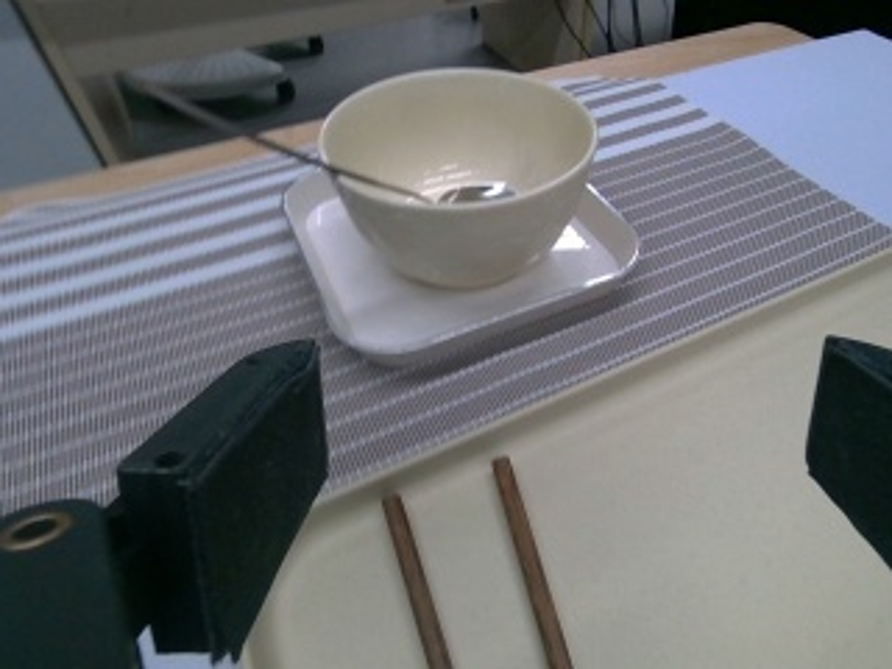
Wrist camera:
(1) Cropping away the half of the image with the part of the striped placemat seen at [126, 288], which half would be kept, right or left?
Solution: Right
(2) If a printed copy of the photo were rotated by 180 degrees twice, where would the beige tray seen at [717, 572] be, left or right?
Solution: Right
